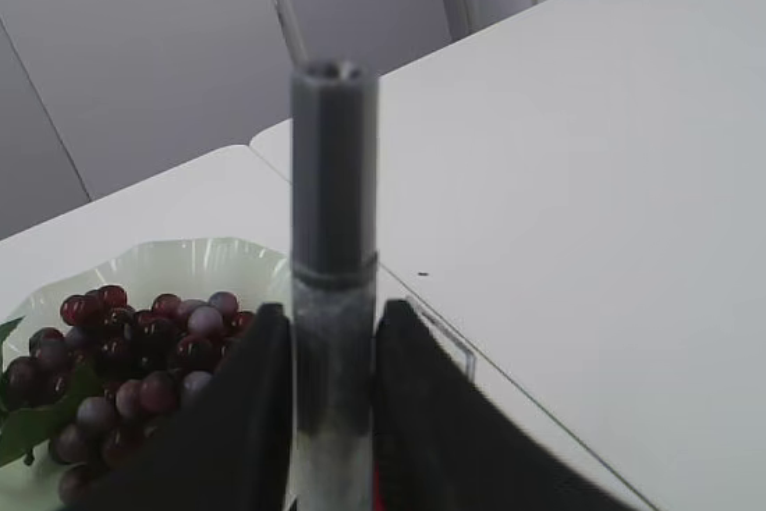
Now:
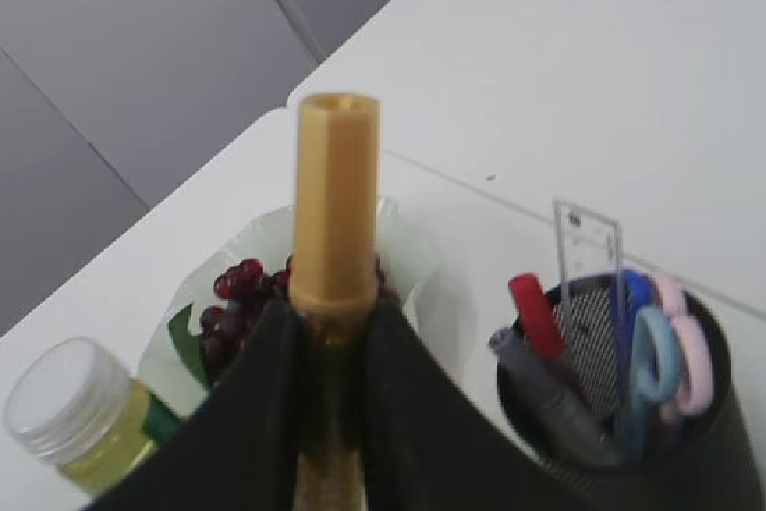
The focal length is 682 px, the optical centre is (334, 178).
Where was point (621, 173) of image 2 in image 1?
[564, 307]
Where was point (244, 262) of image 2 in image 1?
[106, 288]
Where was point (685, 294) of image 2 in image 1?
hidden
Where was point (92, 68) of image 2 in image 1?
[83, 61]
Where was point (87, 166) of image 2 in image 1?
[46, 157]
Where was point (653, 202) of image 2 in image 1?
[590, 351]
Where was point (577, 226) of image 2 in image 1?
hidden
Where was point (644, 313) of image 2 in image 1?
hidden
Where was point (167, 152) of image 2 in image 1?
[134, 167]
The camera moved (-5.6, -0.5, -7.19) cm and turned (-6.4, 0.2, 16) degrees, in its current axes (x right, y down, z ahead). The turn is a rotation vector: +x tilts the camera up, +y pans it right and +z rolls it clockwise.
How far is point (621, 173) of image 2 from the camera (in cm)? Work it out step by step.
Same point in image 1: (564, 307)
Lens distortion: small
With the camera's turn undone = (564, 307) rotated by (6.4, -0.2, -16) degrees = (575, 163)
Shift in x = 575 − 621 = -46 px
Pixels from centre = 575 − 334 = 241 px
Depth = (focal length × move right − pixels from centre × move ahead) ÷ shift = (682 × (-5.6) − 241 × (-7.19)) ÷ (-46) = (-3819.2 − (-1732.79)) ÷ (-46) = -2086.41 ÷ (-46) = 45.4 cm
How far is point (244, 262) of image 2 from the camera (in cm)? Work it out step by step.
Same point in image 1: (106, 288)
Lens distortion: small
With the camera's turn undone = (106, 288) rotated by (6.4, -0.2, -16) degrees = (135, 270)
Shift in x = 135 − 244 = -109 px
Pixels from centre = 135 − 334 = -199 px
Depth = (focal length × move right − pixels from centre × move ahead) ÷ shift = (682 × (-5.6) − (-199) × (-7.19)) ÷ (-109) = (-3819.2 − 1430.81) ÷ (-109) = -5250.01 ÷ (-109) = 48.2 cm
